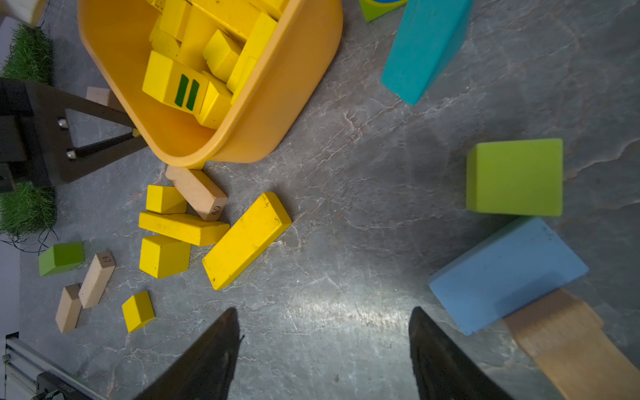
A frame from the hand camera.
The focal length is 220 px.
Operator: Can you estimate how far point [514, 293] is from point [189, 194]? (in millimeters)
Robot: 245 mm
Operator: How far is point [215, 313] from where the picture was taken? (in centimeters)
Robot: 21.3 cm
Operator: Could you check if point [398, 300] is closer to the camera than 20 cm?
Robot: Yep
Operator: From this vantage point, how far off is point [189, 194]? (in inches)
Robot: 8.4 in
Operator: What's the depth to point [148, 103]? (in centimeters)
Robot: 17.7 cm
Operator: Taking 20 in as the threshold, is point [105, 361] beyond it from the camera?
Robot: Nope
